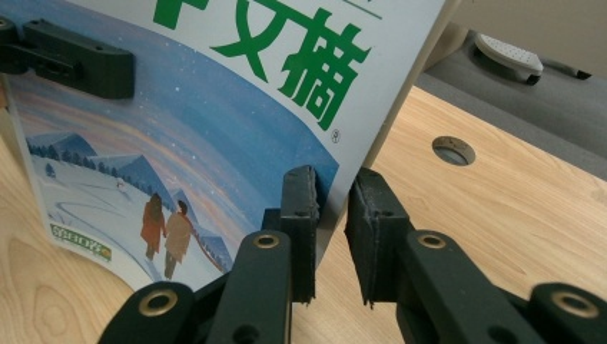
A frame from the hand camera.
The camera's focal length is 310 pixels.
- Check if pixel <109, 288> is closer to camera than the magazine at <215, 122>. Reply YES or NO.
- NO.
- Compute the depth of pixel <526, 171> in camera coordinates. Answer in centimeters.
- Somewhere near 34.1 centimeters.
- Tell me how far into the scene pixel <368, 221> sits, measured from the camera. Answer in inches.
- The camera is 3.0 inches from pixel <368, 221>.
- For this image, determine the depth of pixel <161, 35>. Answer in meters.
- Estimated at 0.129 meters.
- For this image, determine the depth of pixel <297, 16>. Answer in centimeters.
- 8.7 centimeters, roughly.
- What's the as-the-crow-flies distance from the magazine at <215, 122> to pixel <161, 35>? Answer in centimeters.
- It comes to 4.5 centimeters.
